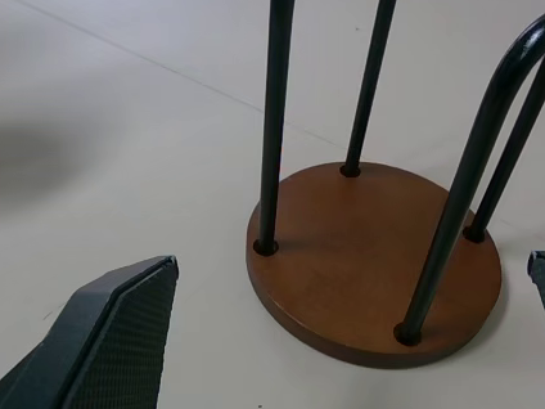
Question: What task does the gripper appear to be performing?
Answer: The gripper appears to be approaching or handling an item with a round brown base.

Question: Which is nearer in depth, pixel x=437, y=269 or pixel x=237, y=331? Answer in a sentence.
Answer: Pixel x=437, y=269 is the nearer one.

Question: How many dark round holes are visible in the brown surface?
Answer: Four holes

Question: Report the point-to-point distance between pixel x=514, y=63 and pixel x=437, y=269. No need to be exact. Tell me briefly.
Answer: roughly 0.06 meters

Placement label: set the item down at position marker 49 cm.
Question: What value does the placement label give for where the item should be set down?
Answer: The placement label gives a value of 49 cm.

Question: Taking 0.24 meters as the threshold, is pixel x=514, y=63 beyond it from the camera?
Answer: No.

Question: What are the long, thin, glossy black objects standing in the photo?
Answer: Black rods or tubes

